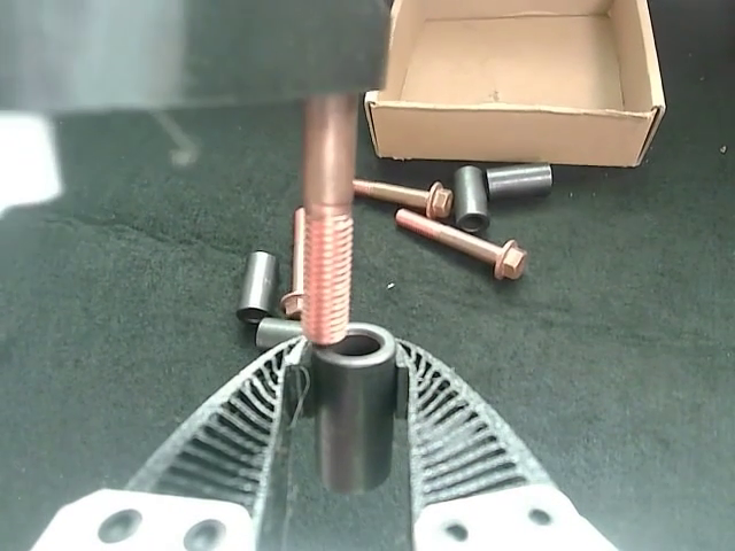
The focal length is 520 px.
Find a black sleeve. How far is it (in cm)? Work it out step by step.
Position in the image: (354, 414)
Edge pixels: (348, 493), (356, 323)
Span in the image = sqrt((356 - 348)^2 + (493 - 323)^2) = 170 px
Real span: about 4.3 cm
Distance from the camera = focal length * real span / span in the image = 520 * 4.3 / 170 = 13.2 cm
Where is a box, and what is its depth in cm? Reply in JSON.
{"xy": [517, 115], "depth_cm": 27.6}
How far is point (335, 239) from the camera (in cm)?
10.3
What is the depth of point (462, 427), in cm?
10.0
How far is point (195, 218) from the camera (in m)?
0.317
